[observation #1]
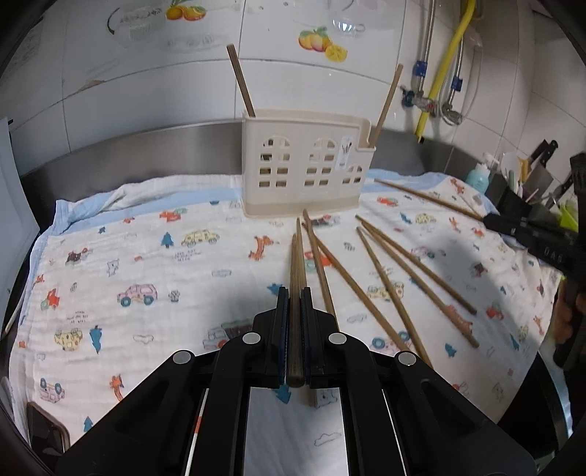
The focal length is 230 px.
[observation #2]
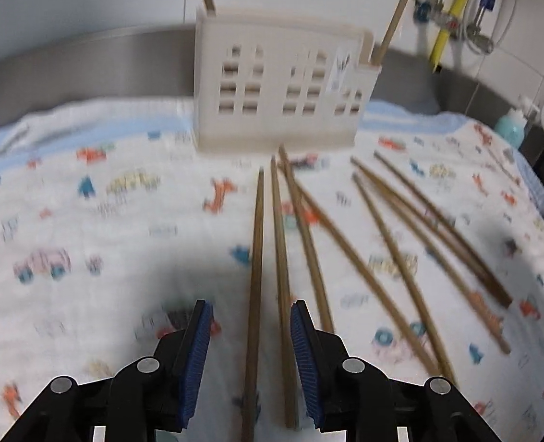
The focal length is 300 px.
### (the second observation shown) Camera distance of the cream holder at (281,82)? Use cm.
25.2

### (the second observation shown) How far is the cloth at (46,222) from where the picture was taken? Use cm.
19.7

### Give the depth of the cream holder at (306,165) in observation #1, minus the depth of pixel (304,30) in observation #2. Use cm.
6.9

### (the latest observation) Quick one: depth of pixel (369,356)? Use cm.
17.4

